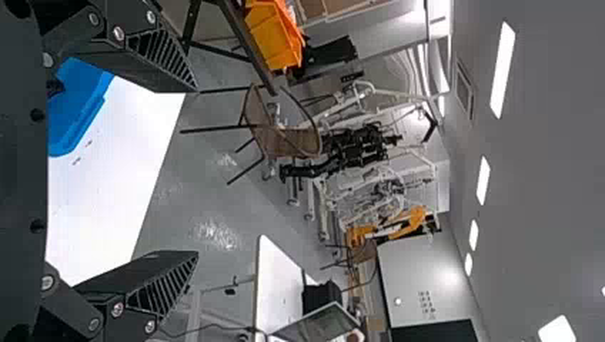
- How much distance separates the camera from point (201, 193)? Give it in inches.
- Approximately 80.8in.
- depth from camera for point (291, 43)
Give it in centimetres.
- Approximately 140.0cm.
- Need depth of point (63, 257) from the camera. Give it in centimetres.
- Maybe 39.7cm.
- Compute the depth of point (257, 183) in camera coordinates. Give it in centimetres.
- Roughly 290.1cm from the viewpoint.
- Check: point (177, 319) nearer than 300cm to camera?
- yep
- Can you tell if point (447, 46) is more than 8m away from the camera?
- nope
